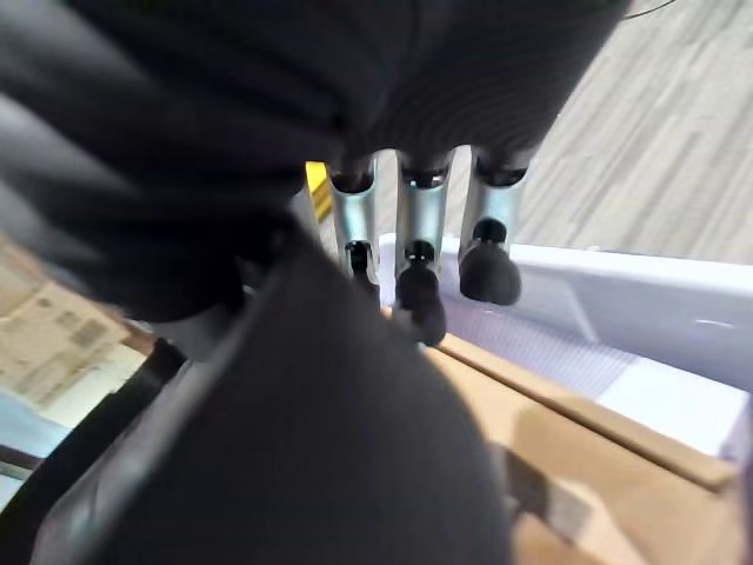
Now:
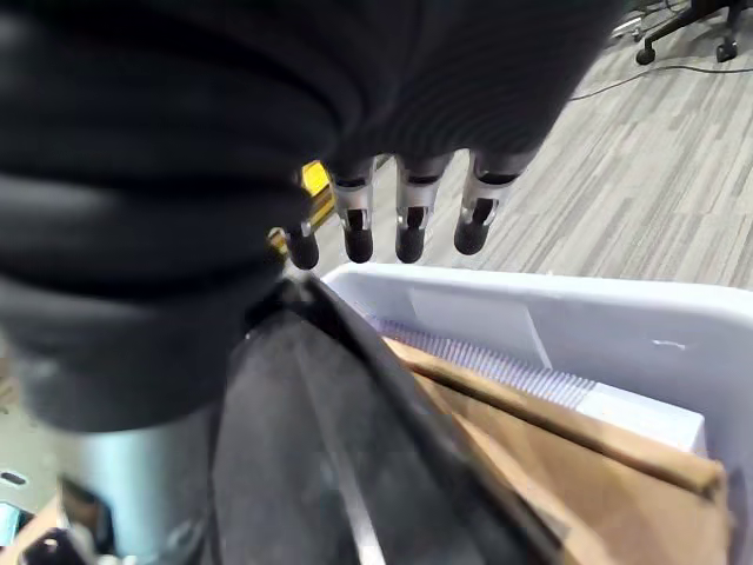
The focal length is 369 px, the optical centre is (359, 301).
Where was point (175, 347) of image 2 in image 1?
on the gripper
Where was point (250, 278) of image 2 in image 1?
on the gripper
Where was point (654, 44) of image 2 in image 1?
out of view
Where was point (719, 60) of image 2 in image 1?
out of view
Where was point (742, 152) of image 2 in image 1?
out of view
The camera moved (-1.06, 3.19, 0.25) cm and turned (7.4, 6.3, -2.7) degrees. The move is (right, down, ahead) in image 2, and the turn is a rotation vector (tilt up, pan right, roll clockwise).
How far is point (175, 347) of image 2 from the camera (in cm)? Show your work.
Match in image 1: it moves with the camera, so can't triangulate
Estimated depth: about 6.5 cm
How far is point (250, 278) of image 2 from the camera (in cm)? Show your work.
Match in image 1: it moves with the camera, so can't triangulate
Estimated depth: about 7.3 cm
